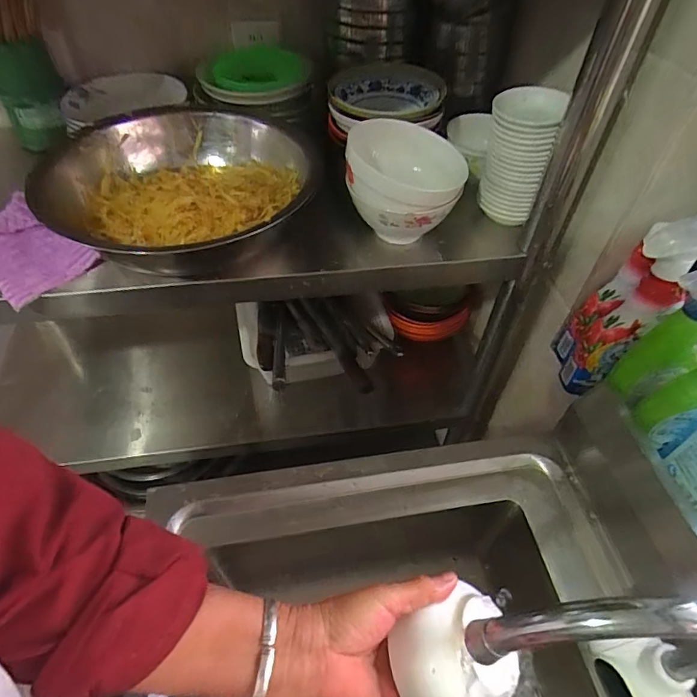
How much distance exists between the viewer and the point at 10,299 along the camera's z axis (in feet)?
1.775

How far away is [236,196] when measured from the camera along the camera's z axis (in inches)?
22.40

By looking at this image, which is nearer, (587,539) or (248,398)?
(587,539)

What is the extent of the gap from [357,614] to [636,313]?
1.511 feet

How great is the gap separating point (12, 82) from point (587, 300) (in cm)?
91.3

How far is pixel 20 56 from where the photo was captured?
27.38 inches

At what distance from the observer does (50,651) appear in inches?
10.75

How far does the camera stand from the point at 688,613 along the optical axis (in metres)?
0.267

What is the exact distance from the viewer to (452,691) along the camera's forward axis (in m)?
0.327

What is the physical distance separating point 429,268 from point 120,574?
48.2cm

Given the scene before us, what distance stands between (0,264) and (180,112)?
326 mm

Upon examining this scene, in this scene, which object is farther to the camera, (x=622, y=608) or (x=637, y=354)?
(x=637, y=354)

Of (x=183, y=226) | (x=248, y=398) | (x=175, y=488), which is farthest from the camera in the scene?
(x=248, y=398)

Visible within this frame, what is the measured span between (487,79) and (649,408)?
531 mm

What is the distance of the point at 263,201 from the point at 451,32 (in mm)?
410

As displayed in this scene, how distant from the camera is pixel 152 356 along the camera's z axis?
0.969 metres

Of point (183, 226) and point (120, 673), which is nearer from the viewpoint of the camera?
point (120, 673)

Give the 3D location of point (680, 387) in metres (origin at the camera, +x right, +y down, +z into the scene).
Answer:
(0.373, 0.044, 0.519)

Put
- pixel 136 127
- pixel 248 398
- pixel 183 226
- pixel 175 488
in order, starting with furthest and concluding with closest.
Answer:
pixel 248 398, pixel 136 127, pixel 175 488, pixel 183 226

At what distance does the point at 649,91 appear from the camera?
0.485 meters

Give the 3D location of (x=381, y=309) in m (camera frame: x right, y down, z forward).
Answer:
(0.067, -0.078, 0.924)

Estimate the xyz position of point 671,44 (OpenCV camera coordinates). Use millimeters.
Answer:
(313, -295, 448)

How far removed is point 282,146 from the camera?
2.274 feet
